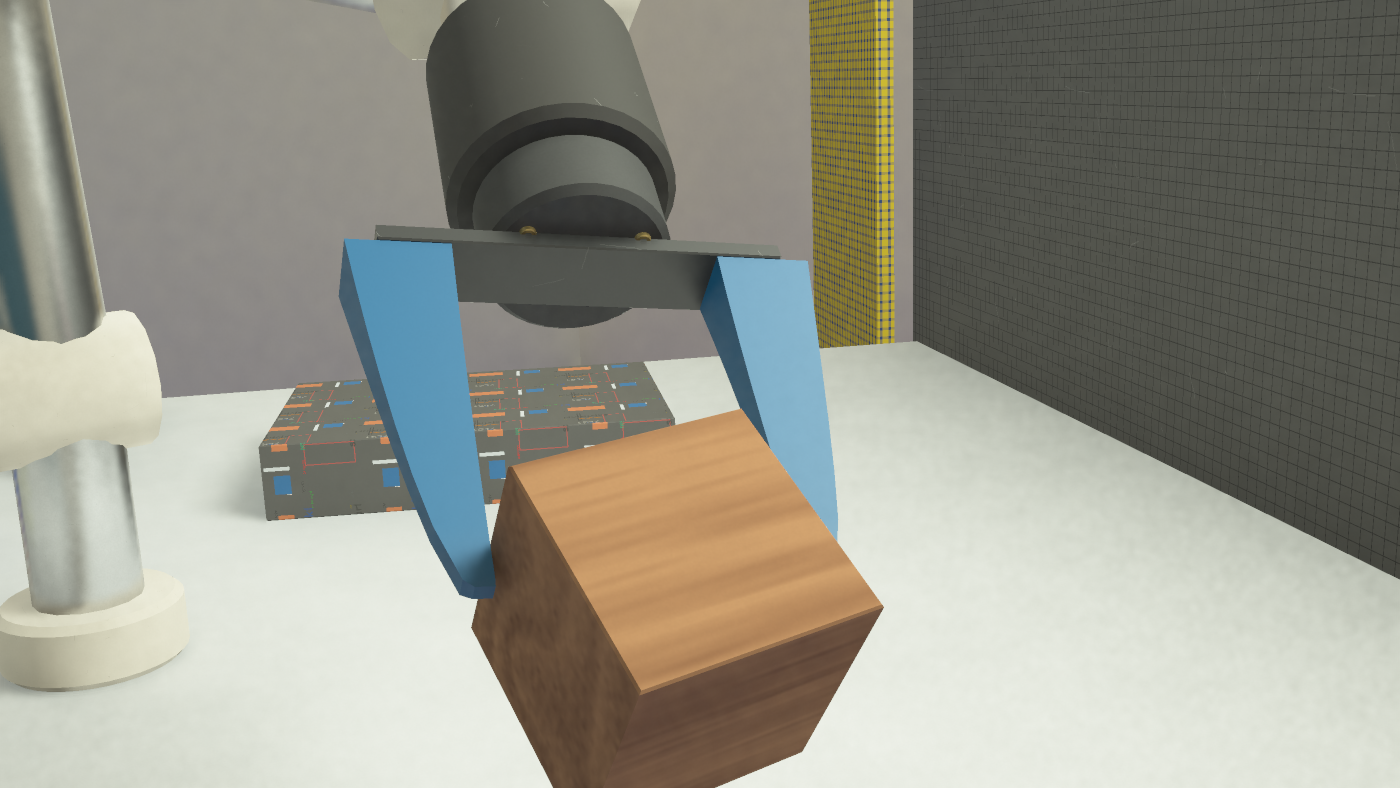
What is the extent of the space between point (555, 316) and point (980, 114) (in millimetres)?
972

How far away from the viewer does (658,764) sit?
30.6 centimetres

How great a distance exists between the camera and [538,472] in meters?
0.309

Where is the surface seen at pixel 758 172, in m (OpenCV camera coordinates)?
(0.205, -0.778, 4.917)

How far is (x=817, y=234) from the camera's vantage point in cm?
276.5

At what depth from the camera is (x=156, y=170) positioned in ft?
14.974

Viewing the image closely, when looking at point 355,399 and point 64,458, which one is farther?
point 355,399

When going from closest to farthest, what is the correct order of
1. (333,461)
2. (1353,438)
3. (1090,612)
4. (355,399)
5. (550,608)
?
(550,608) < (1090,612) < (1353,438) < (333,461) < (355,399)

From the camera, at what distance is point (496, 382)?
1.137 m

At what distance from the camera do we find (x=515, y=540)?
1.028 ft

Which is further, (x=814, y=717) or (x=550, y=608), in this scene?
(x=814, y=717)

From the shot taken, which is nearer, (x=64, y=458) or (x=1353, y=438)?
(x=64, y=458)

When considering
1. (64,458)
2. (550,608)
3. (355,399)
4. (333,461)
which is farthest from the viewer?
(355,399)

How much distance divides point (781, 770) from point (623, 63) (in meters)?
0.317

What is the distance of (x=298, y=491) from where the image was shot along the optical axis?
972mm

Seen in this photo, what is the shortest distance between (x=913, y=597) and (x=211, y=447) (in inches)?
26.09

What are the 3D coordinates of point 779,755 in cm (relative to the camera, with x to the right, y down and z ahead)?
(1.9, 8.8, 34.2)

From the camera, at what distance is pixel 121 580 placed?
0.725 metres

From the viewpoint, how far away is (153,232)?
180.54 inches

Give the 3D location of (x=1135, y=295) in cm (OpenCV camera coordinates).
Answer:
(32.9, -7.4, 105.9)

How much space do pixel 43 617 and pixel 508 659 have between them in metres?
0.479

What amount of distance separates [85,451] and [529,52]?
40.1cm

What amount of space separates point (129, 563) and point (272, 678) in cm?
9.9
